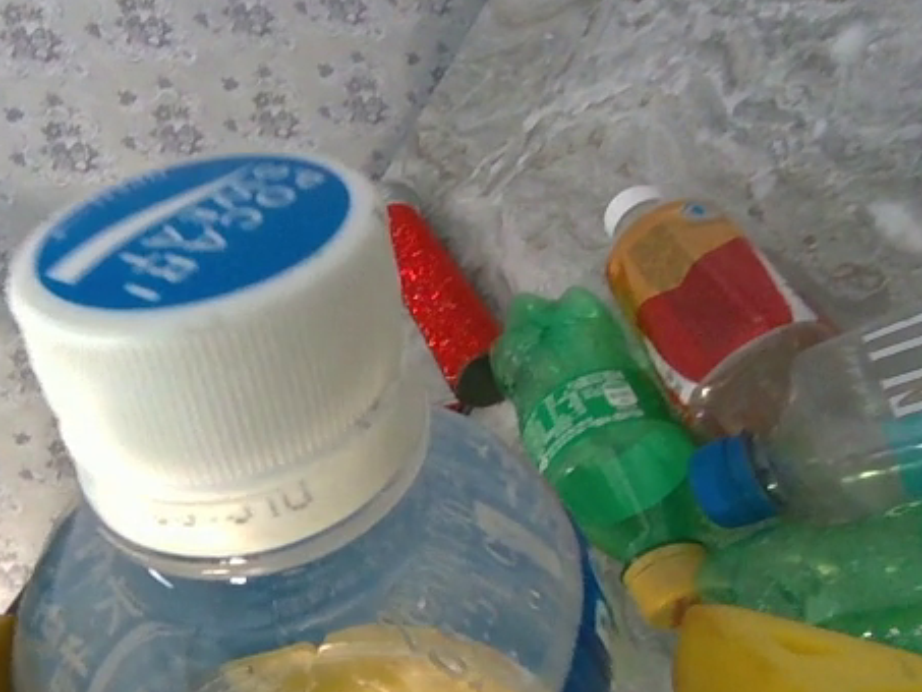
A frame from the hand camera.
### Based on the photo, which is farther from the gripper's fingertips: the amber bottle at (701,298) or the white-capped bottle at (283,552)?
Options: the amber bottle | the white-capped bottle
the amber bottle

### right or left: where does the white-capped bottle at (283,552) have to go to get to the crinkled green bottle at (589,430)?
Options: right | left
right

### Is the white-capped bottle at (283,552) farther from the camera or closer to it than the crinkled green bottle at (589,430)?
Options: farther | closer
closer

